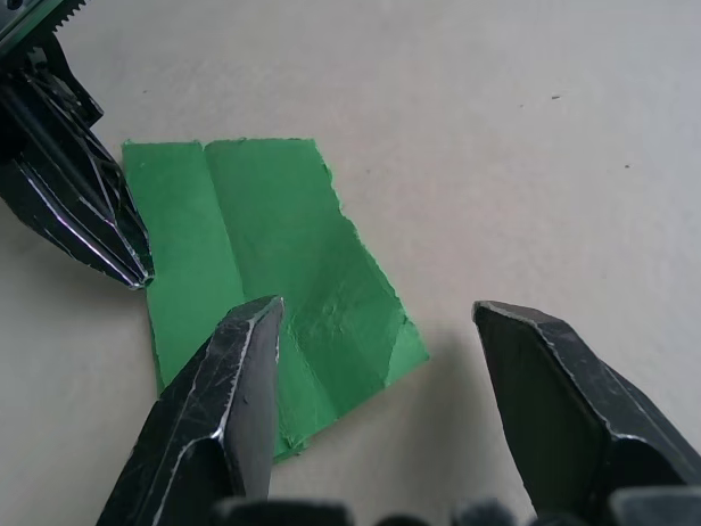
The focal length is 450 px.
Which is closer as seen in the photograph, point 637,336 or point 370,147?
point 637,336

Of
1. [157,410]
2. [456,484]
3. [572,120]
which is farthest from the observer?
[572,120]

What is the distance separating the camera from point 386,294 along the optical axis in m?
0.12

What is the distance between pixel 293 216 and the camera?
5.44 inches

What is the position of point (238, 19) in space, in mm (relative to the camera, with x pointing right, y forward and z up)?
(-54, 211, 116)

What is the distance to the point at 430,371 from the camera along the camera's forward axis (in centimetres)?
11.0

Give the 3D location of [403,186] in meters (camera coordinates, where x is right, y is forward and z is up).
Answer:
(0.017, 0.139, 0.024)

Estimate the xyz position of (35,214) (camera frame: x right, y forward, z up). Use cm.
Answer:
(-9.3, 13.1, 1.4)

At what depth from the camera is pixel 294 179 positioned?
0.15 m

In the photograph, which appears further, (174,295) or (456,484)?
(174,295)

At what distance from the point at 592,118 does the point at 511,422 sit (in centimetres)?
9.6

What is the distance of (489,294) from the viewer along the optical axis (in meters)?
0.11

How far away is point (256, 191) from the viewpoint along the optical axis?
147 mm

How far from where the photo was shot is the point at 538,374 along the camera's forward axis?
2.85 inches

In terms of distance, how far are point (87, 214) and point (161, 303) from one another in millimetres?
34

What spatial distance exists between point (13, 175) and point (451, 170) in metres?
0.13

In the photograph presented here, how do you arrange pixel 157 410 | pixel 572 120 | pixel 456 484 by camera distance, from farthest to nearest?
pixel 572 120 > pixel 456 484 > pixel 157 410

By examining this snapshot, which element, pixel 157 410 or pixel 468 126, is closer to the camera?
pixel 157 410

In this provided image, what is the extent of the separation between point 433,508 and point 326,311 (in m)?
0.05

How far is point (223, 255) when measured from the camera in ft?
0.46

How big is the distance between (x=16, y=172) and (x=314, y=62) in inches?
4.45

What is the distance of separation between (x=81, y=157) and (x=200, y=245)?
43mm

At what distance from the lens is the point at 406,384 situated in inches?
4.27
